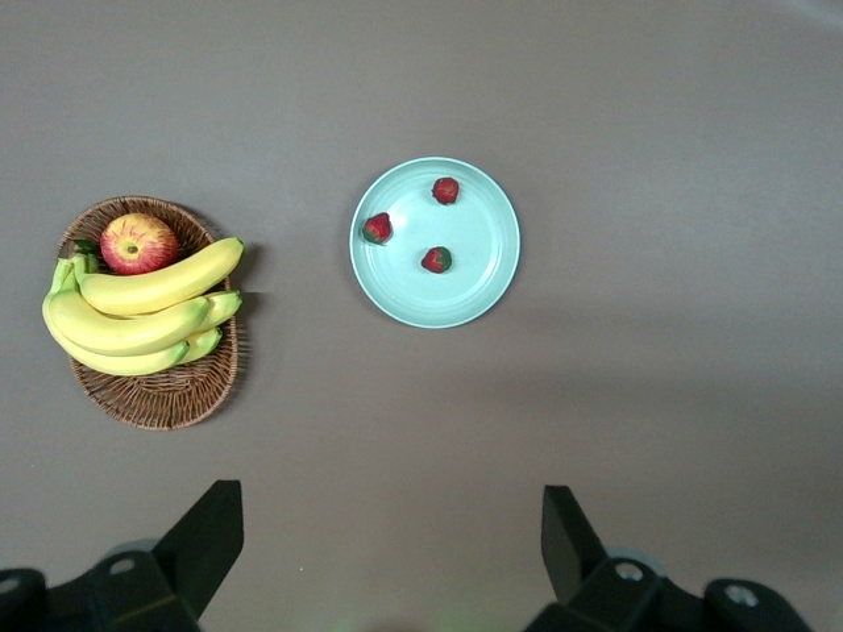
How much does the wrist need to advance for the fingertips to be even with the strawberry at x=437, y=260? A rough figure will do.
17in
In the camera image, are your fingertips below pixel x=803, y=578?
no
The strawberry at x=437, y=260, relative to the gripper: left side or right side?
right
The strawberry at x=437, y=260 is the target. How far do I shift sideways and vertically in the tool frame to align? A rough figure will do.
right by 1in / up by 4in
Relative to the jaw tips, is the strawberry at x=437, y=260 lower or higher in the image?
higher
